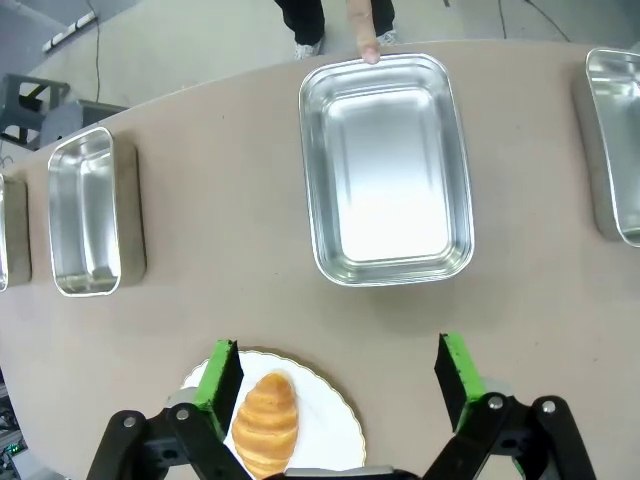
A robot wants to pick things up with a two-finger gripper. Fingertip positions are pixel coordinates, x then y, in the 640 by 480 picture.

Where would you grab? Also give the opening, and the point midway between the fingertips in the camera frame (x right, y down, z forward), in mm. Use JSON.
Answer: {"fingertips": [[100, 268], [118, 308]], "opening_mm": 53, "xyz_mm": [-251, 48, 377]}

